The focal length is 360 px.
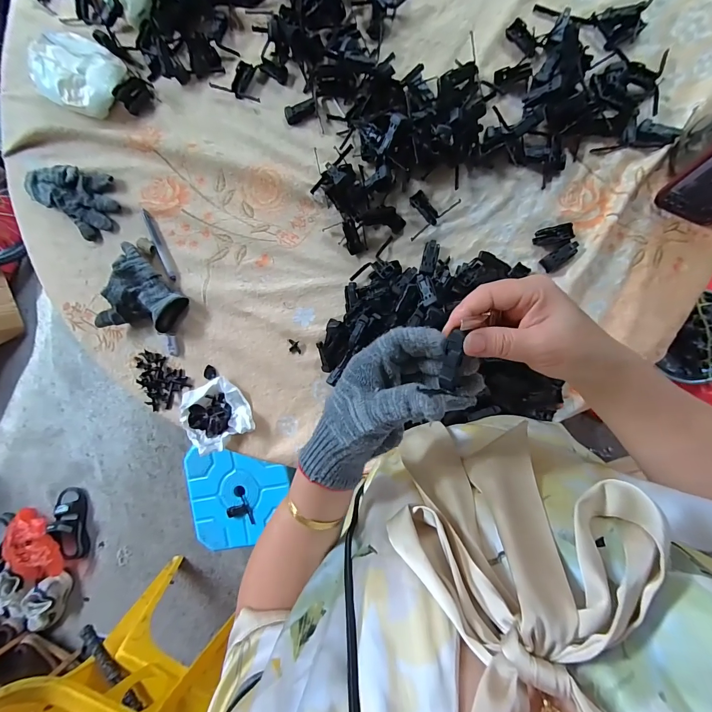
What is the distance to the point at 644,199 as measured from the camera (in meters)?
0.468

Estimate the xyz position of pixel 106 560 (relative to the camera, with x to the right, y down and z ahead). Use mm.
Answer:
(-1085, 892, 1554)

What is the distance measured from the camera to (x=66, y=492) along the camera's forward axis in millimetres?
1570

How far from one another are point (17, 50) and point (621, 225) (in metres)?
1.001

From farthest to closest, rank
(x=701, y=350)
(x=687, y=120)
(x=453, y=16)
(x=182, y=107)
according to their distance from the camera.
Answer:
(x=701, y=350) → (x=182, y=107) → (x=453, y=16) → (x=687, y=120)

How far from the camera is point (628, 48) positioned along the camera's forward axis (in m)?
0.468

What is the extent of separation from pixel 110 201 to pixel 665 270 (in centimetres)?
81.6

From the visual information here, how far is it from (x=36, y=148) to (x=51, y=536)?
1602 millimetres

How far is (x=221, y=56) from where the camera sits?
549 millimetres

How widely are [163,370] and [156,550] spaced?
134.4 centimetres

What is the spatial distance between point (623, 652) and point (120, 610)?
200.7 cm

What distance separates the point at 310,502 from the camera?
1.021 ft

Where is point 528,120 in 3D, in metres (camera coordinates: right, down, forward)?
(0.220, -0.301, 0.457)

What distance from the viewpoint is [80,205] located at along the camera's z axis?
57.9 centimetres

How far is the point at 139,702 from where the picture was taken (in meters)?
1.028

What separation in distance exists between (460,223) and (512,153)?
4.18 inches

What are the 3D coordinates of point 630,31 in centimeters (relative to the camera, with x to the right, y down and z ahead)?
(35.2, -41.5, 45.7)

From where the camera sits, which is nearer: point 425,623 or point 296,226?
point 425,623

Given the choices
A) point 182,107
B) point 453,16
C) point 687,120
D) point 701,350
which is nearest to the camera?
point 687,120

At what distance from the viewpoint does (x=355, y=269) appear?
51.7cm

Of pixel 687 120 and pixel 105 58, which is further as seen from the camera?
pixel 105 58

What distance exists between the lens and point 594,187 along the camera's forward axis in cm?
47.2

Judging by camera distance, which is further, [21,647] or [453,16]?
[21,647]
